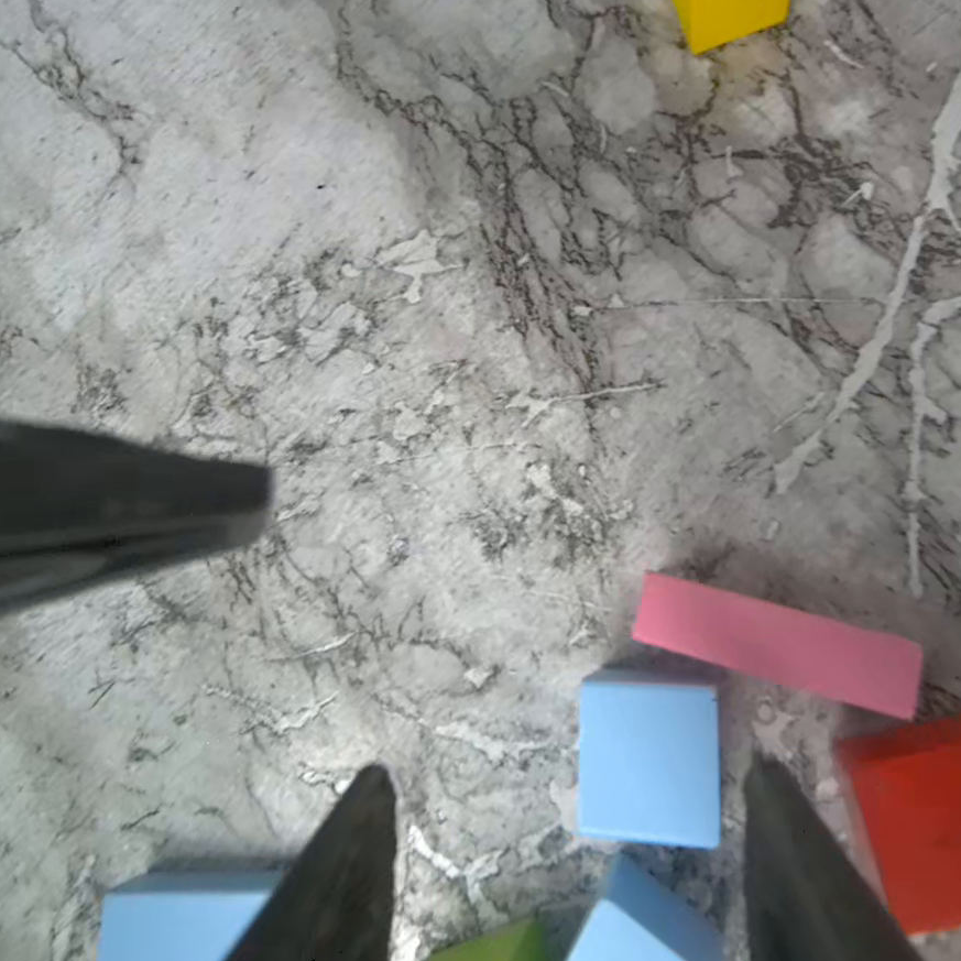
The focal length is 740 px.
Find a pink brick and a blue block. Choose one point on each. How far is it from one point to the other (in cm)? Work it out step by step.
Pink brick: pixel (792, 647), depth ≈ 16.2 cm
Blue block: pixel (645, 753), depth ≈ 16.1 cm
Offset across the image ≈ 3.9 cm
Depth offset = 16.2 − 16.1 = 0.1 cm
Distance = √(offset across the image² + depth offset²) = √(3.9² + 0.1²) = 3.9 cm
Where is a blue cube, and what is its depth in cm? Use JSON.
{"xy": [175, 918], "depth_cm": 18.5}
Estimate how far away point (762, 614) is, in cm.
16.4
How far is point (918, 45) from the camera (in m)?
0.225
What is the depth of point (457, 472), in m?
0.218
